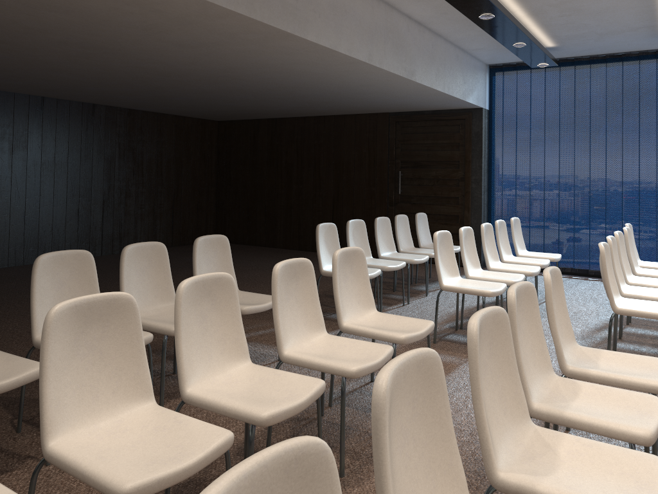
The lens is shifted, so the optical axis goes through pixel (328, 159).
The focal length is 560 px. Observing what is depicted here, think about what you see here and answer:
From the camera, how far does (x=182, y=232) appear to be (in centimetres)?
1069

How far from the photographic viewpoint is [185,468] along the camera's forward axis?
1.70 meters

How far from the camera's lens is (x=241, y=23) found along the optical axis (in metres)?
4.15

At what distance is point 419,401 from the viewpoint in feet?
4.75

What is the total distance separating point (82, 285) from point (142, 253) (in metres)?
0.45

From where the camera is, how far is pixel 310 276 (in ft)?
10.2

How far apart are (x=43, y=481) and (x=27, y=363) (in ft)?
1.64

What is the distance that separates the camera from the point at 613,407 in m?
2.22

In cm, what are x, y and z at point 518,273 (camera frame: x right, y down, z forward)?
(184, 110, 547)

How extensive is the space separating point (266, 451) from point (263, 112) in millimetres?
9062

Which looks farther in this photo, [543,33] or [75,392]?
[543,33]

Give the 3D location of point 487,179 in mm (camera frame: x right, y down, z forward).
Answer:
(2480, 300, 8817)

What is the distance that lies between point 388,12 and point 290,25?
70.8 inches

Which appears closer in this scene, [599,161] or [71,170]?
[599,161]

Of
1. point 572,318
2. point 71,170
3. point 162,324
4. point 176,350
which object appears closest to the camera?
point 176,350

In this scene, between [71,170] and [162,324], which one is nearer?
[162,324]

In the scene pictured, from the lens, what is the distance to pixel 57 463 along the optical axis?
173cm

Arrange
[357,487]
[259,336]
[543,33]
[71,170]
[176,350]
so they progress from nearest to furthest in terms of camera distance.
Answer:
[176,350] → [357,487] → [259,336] → [543,33] → [71,170]

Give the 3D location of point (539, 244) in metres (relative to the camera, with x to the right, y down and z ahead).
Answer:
(3.11, 1.24, 8.33)

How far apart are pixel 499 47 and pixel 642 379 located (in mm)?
5835

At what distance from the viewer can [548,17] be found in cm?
622

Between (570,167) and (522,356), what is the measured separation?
6.42 meters

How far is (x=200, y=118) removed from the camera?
11.0 meters
